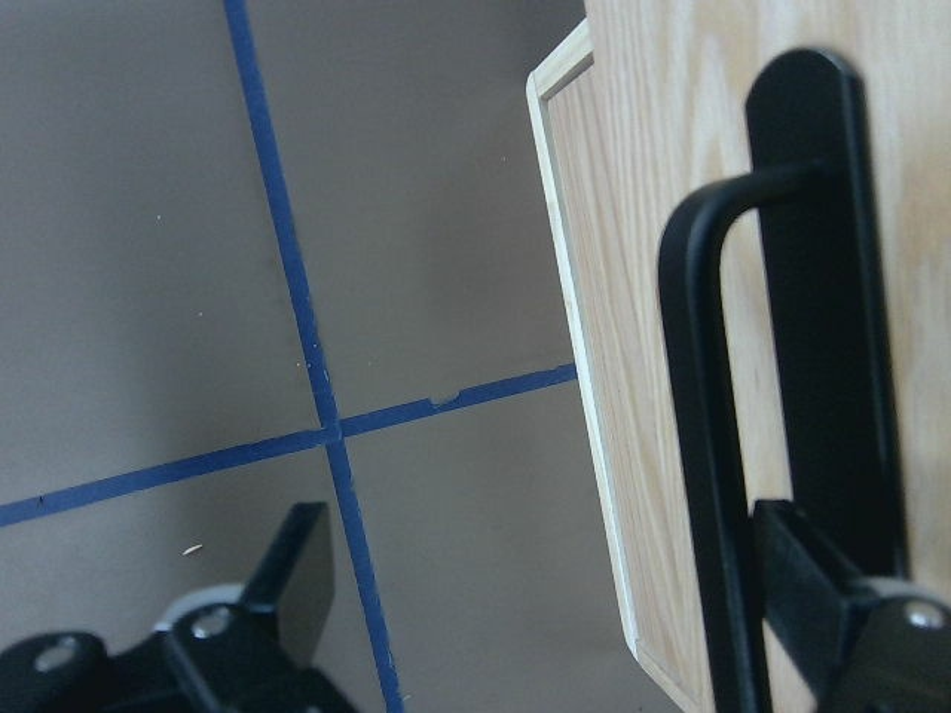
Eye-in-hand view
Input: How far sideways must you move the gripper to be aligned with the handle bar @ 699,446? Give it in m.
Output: 0.031 m right
